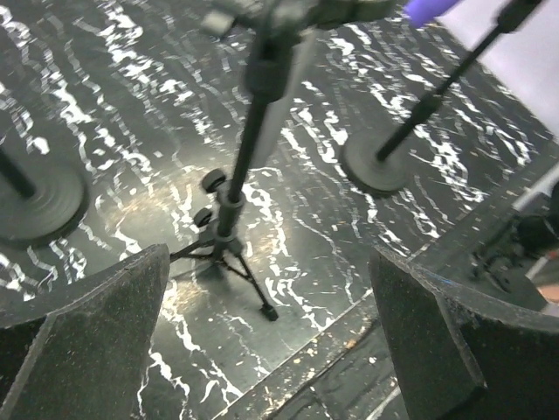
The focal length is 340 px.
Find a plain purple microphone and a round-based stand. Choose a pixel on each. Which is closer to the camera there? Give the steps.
Plain purple microphone: at (422, 15), depth ≈ 30.3 cm
Round-based stand: at (36, 220), depth ≈ 35.5 cm
Comparison: 30.3 < 35.5
Answer: plain purple microphone
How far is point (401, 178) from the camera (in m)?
0.498
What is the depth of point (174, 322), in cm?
35.9
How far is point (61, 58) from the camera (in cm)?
46.0
